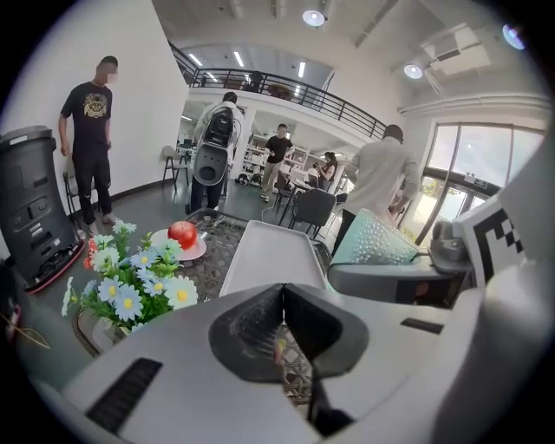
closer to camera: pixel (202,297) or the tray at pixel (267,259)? pixel (202,297)
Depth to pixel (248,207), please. 7.8 ft
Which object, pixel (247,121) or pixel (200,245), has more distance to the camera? pixel (247,121)
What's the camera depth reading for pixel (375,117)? 10.8 ft
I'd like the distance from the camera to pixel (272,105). 10.2 ft
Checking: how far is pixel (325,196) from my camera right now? 4.4 ft
